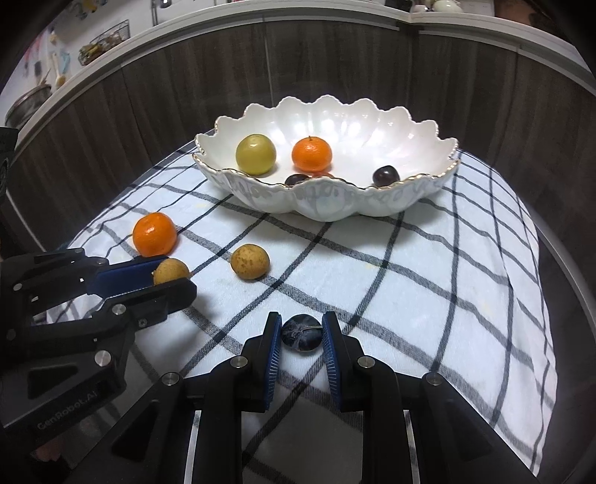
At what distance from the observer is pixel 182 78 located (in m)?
0.400

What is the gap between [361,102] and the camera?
0.290 metres

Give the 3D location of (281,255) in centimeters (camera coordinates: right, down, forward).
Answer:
(-1.5, -0.1, 18.1)

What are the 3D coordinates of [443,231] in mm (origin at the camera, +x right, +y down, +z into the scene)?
(133, -24, 184)

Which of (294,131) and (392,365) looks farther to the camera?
(294,131)

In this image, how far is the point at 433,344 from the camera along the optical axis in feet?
0.393

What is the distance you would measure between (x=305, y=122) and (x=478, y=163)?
0.970 feet

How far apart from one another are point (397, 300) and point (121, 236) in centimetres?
29.2

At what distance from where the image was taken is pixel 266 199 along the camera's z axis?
158 millimetres

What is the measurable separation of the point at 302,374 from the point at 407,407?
6.8 centimetres

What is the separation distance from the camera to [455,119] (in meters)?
0.415

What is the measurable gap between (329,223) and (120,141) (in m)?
0.695

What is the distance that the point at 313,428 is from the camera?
3.81 inches

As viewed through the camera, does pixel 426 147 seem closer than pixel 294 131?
Yes

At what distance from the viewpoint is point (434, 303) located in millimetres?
139

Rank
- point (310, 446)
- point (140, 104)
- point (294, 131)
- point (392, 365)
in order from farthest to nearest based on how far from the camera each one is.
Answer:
point (140, 104), point (294, 131), point (392, 365), point (310, 446)

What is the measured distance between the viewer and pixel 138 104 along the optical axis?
0.404 m

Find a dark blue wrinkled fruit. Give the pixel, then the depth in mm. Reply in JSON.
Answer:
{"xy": [302, 332], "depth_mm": 114}
